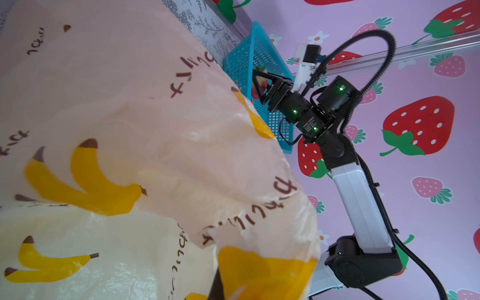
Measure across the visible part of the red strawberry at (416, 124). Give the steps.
Physical size ~ 17.2 cm
Edge pixels: (416, 101), (418, 154)
Apparent size = sqrt((418 - 416)**2 + (154 - 101)**2) = 53 px
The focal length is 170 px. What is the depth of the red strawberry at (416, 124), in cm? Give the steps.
Depth = focal length * physical size / apparent size = 170 * 17.2 / 53 = 55.2 cm
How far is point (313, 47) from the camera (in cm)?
34.2
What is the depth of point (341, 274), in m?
0.362
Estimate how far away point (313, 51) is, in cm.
34.4
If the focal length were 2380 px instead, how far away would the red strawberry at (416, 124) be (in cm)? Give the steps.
Depth = focal length * physical size / apparent size = 2380 * 17.2 / 53 = 772.4 cm
